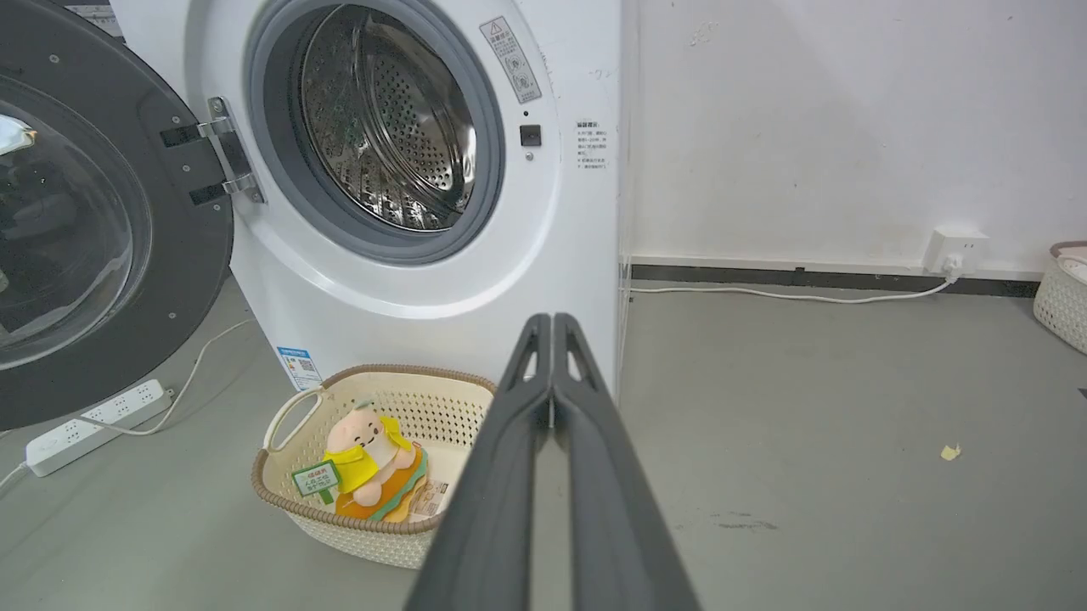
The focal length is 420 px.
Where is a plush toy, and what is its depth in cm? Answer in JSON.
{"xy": [379, 461], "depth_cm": 55.0}
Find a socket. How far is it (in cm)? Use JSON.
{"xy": [964, 243], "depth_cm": 82.8}
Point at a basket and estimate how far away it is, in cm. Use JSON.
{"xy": [436, 400], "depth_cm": 65.3}
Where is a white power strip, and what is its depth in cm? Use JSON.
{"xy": [145, 406], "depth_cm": 81.3}
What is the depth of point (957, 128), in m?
0.757
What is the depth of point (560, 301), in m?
0.528
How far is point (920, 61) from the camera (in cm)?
71.7
